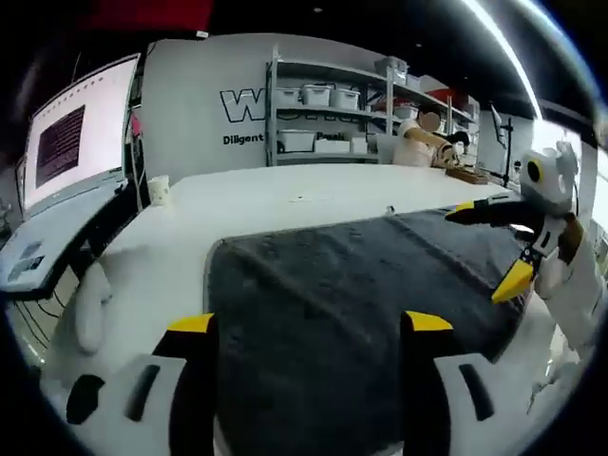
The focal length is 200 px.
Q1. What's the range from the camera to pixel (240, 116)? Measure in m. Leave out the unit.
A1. 1.92

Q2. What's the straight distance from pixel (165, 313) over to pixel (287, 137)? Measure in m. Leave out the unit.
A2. 1.86

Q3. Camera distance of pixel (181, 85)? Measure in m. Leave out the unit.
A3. 1.50

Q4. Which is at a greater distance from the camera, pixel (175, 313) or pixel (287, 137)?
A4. pixel (287, 137)

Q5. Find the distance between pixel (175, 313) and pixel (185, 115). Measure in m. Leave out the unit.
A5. 2.34

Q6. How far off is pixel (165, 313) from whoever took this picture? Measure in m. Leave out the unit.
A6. 0.18

